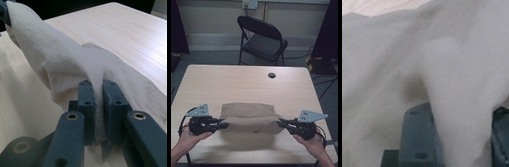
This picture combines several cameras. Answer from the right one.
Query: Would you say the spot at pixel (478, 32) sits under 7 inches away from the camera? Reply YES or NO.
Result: YES.
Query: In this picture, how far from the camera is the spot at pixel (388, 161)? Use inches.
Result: Estimated at 3.4 inches.
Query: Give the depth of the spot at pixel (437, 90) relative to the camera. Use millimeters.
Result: 103 millimeters or so.
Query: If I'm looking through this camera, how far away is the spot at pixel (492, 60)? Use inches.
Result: Approximately 4.4 inches.
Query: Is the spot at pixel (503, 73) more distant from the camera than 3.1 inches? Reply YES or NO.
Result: YES.
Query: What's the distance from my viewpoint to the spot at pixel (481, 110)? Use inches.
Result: It's 3.7 inches away.
